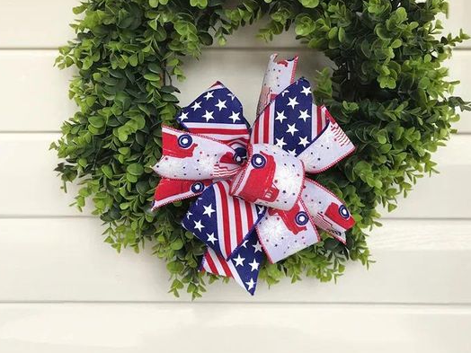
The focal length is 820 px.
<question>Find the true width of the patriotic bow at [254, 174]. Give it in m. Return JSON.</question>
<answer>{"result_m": 0.188}</answer>
